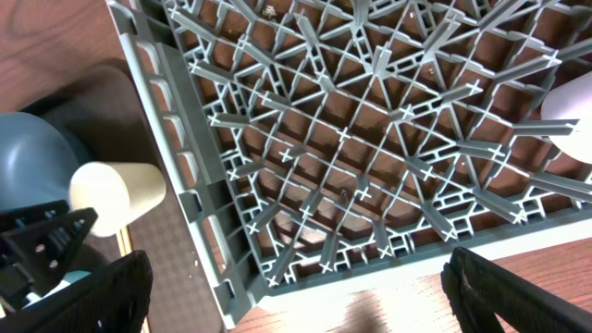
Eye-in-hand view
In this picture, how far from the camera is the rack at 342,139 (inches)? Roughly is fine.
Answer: 13 inches
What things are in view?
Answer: A grey dish rack, white rounded objects, a dark blue rounded object, a dark mat, a wooden surface and black gripper parts.
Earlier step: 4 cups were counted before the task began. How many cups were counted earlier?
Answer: 4 cups
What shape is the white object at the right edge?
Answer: The visible part of it looks rounded.
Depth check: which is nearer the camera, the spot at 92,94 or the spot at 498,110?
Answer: The spot at 498,110
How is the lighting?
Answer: Bright at the bottom, dimmer at upper left
